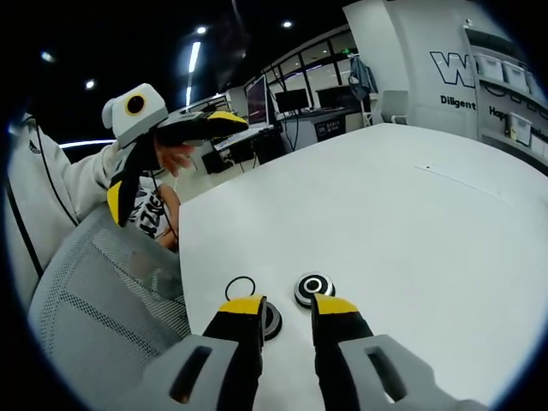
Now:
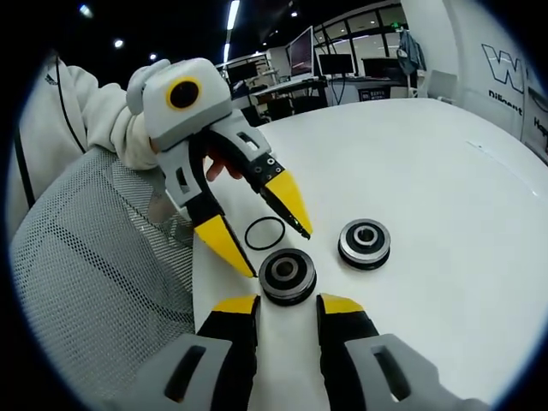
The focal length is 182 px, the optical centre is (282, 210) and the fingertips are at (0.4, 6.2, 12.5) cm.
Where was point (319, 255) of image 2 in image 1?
[282, 302]
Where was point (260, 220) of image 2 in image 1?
[236, 279]
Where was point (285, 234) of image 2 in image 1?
[256, 289]
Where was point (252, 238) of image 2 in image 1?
[231, 294]
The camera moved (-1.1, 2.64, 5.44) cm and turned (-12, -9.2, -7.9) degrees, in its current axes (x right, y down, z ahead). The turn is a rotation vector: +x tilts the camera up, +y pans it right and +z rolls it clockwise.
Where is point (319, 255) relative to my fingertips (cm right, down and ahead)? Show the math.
Same point in image 1: (282, 302)
Lens distortion: too large to triangulate
Depth by eye ≈ 14.7 cm
Right of the camera ≈ 3.2 cm
Down from the camera ≈ 3.8 cm
From the fingertips = (right, down, depth) - fingertips = (3.2, 3.8, 14.7) - (0.4, 6.2, 12.5) = (2.8, -2.4, 2.2) cm
Between the fingers? no
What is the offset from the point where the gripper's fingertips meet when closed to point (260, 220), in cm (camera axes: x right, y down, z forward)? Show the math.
Same point in image 1: (236, 279)
Lens distortion: too large to triangulate
Depth by eye ≈ 19.8 cm
Right of the camera = (x - centre x) * depth / focal length = (260 - 282) * 19.8 / 182 = -2.4 cm
Down from the camera = (y - centre y) * depth / focal length = (220 - 210) * 19.8 / 182 = 1.1 cm
From the fingertips = (right, down, depth) - fingertips = (-2.4, 1.1, 19.8) - (0.4, 6.2, 12.5) = (-2.8, -5.1, 7.3) cm
Between the fingers? no
